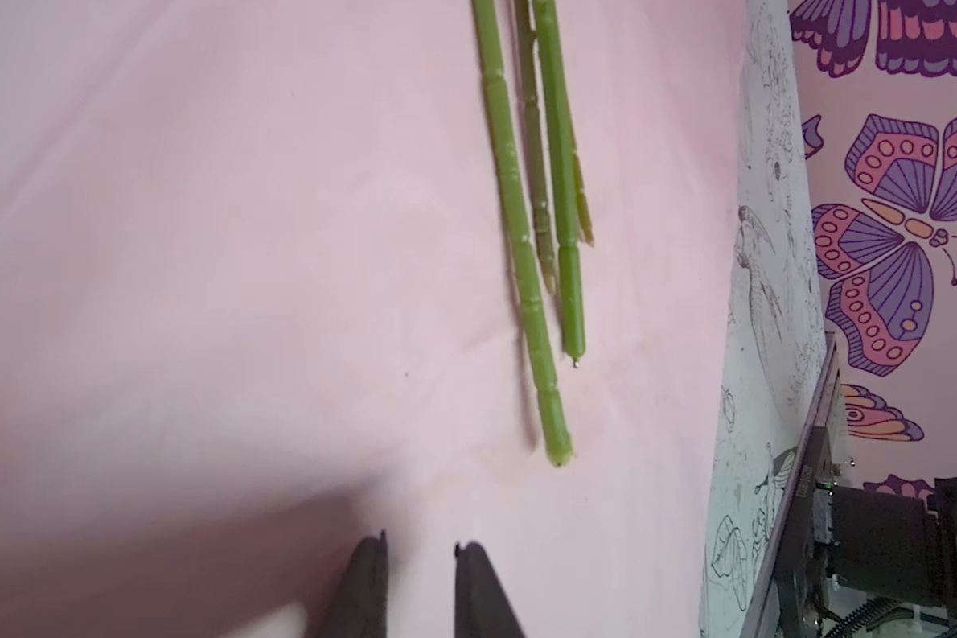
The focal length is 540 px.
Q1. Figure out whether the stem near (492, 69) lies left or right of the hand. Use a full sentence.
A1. For alignment with the stem near (492, 69), the direction of travel is right.

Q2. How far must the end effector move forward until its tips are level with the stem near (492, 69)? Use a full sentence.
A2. Along the gripper's pointing direction, the stem near (492, 69) lies ahead of the fingertips by 76 millimetres.

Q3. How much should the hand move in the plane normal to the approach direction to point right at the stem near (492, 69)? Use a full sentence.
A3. The sideways and vertical offset from the gripper's axis to the stem near (492, 69) is 20 millimetres to the right and 68 millimetres up.

